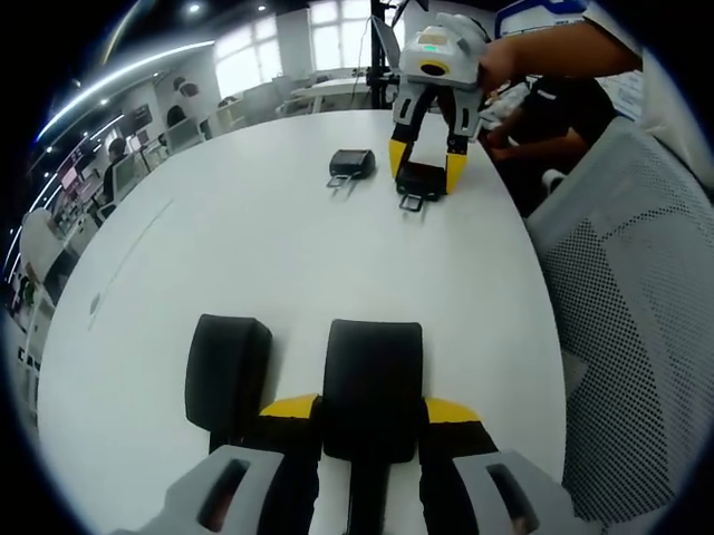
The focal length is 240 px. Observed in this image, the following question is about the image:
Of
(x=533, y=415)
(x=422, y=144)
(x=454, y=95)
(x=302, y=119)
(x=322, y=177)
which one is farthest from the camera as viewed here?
(x=302, y=119)

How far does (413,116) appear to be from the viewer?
0.212m

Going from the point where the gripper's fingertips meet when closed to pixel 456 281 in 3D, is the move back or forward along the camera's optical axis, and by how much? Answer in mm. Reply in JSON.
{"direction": "forward", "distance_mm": 61}

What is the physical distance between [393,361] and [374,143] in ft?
1.216

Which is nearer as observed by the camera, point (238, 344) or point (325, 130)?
point (238, 344)

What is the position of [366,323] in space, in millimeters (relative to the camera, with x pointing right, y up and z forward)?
(0, -21, 124)

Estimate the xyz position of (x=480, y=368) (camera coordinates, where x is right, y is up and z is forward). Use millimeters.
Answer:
(74, -55, 135)

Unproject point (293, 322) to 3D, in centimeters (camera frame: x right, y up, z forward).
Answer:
(-5.2, -2.8, 16.2)

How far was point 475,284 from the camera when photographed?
17.3 cm

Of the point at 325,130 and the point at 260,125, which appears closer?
the point at 325,130

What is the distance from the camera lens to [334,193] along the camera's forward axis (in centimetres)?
25.7

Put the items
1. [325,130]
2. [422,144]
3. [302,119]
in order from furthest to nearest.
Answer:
[302,119] → [325,130] → [422,144]

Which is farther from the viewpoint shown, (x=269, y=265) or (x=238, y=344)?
(x=269, y=265)

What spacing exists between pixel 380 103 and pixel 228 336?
1.043 meters

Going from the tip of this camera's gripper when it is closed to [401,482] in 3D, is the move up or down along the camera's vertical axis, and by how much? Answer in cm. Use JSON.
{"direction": "down", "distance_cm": 5.3}

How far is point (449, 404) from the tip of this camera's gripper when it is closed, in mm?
41

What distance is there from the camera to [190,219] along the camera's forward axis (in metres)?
0.266

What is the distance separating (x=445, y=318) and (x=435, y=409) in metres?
0.080

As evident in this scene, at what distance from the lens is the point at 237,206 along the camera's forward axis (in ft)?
0.865

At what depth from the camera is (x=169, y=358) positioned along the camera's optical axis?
14.4 centimetres

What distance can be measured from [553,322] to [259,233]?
0.288 m

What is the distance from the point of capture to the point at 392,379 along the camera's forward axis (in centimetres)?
9.9

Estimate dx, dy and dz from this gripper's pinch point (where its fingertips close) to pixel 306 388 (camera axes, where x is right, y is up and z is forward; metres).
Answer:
(-0.041, -0.007, 0.019)

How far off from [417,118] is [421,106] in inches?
0.65

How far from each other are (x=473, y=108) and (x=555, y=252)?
0.558 feet

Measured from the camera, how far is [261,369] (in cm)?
13.2

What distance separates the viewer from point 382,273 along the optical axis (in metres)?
0.184
